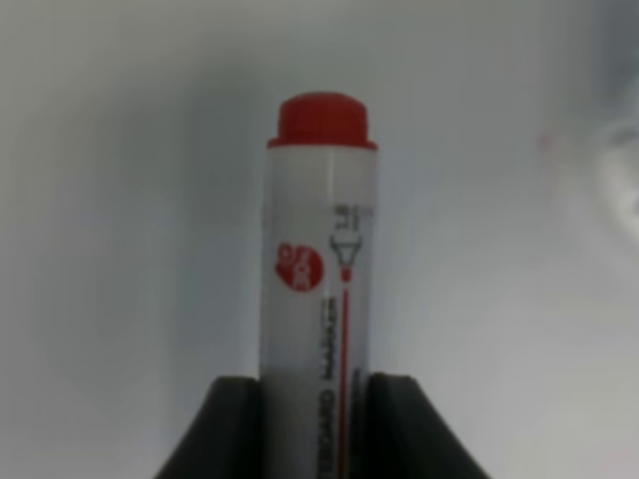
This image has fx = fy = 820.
Verify: pixel (x=557, y=307) has smaller depth from the camera than pixel (x=378, y=389).

No

Please determine how far apart pixel (x=160, y=65) and pixel (x=134, y=137) are. In cm, please.

1.7

Compute the norm of the vector from pixel (x=557, y=307) to pixel (x=125, y=45). In cm, please.

11.6

how far away is pixel (x=488, y=48) from the camera in this shot
In cm, please.

18.8

